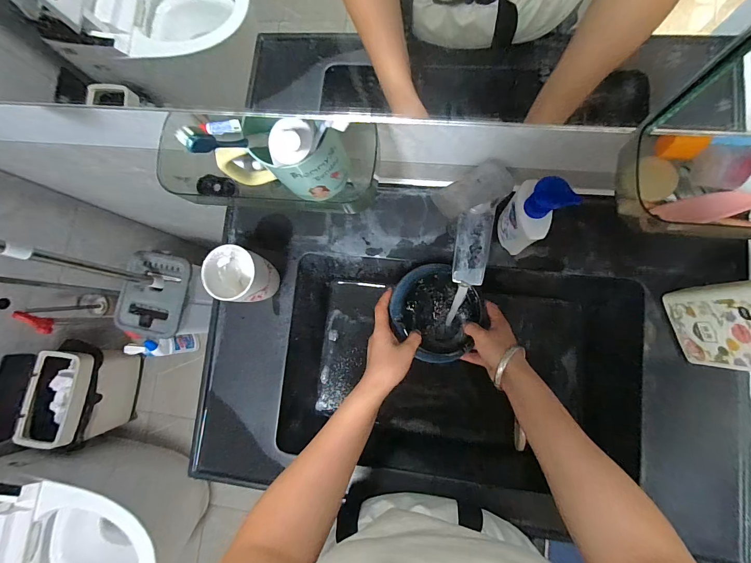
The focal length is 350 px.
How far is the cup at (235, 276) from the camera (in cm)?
50.9
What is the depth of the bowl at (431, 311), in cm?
50.4
